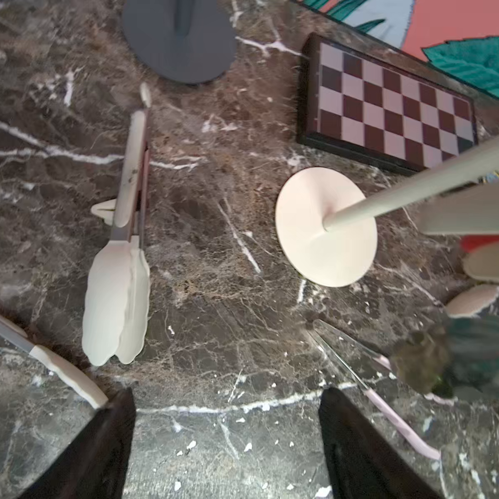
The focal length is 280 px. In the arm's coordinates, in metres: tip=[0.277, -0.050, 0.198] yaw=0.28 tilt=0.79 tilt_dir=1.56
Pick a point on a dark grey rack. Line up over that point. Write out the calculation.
Dark grey rack: at (180, 47)
Spot straight below the gripper: (169, 355)
Error right in the picture ≈ -0.005 m (measured in the arm's xy plane; from this camera angle, the point appears right of the landing spot)
Error up in the picture ≈ 0.326 m
Picture right, in the arm's axes = (cos(yaw), sin(yaw)) = (cos(0.28), sin(0.28)) = (0.961, 0.276)
Picture up, in the arm's axes = (-sin(yaw), cos(yaw)) = (-0.276, 0.961)
Move = error right * picture right + error up * picture up = -0.005 * (0.961, 0.276) + 0.326 * (-0.276, 0.961) = (-0.095, 0.312) m
Goal = tip + move = (0.277, -0.050) + (-0.095, 0.312) = (0.182, 0.262) m
Length of the move = sqrt((-0.095)^2 + 0.312^2) = 0.326 m
Lined up already (within 0.02 m)? 0.326 >= 0.02, so no
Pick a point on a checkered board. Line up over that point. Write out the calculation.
Checkered board: at (388, 99)
Spot straight below the gripper: (169, 355)
Error right in the picture ≈ 0.273 m
Error up in the picture ≈ 0.300 m
Picture right, in the arm's axes = (cos(yaw), sin(yaw)) = (cos(0.28), sin(0.28)) = (0.961, 0.276)
Picture up, in the arm's axes = (-sin(yaw), cos(yaw)) = (-0.276, 0.961)
Move = error right * picture right + error up * picture up = 0.273 * (0.961, 0.276) + 0.300 * (-0.276, 0.961) = (0.180, 0.364) m
Goal = tip + move = (0.277, -0.050) + (0.180, 0.364) = (0.457, 0.314) m
Length of the move = sqrt(0.180^2 + 0.364^2) = 0.406 m
Lined up already (within 0.02 m)? 0.406 >= 0.02, so no
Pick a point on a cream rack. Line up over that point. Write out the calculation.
Cream rack: at (326, 227)
Spot straight below the gripper: (169, 355)
Error right in the picture ≈ 0.175 m
Error up in the picture ≈ 0.130 m
Picture right, in the arm's axes = (cos(yaw), sin(yaw)) = (cos(0.28), sin(0.28)) = (0.961, 0.276)
Picture up, in the arm's axes = (-sin(yaw), cos(yaw)) = (-0.276, 0.961)
Move = error right * picture right + error up * picture up = 0.175 * (0.961, 0.276) + 0.130 * (-0.276, 0.961) = (0.132, 0.173) m
Goal = tip + move = (0.277, -0.050) + (0.132, 0.173) = (0.409, 0.123) m
Length of the move = sqrt(0.132^2 + 0.173^2) = 0.218 m
Lined up already (within 0.02 m)? 0.218 >= 0.02, so no
